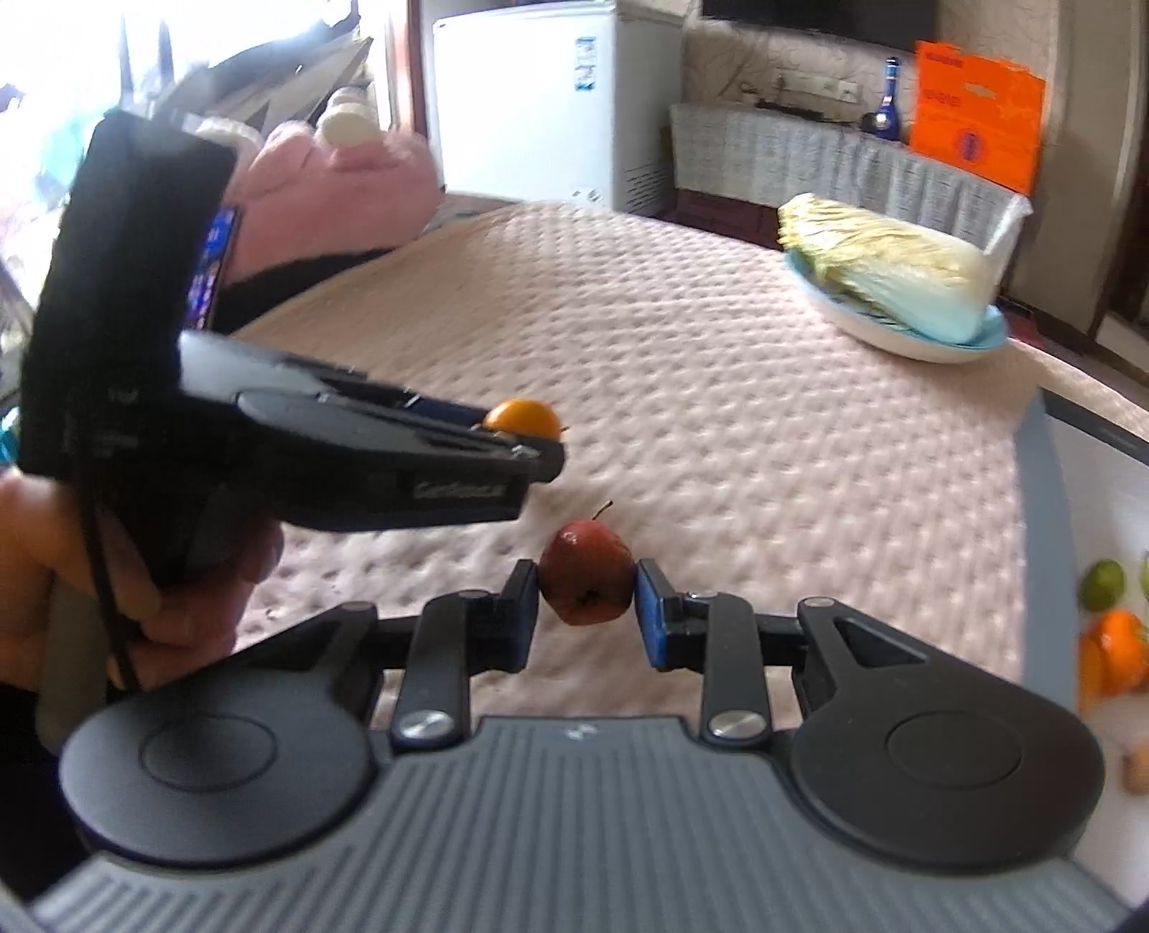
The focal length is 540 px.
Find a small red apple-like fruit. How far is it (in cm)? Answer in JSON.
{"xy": [584, 565], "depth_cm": 12.2}
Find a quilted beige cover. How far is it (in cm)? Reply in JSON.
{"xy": [783, 461], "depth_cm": 25.9}
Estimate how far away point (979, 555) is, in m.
0.20
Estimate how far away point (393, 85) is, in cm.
185.4
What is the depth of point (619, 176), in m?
1.66
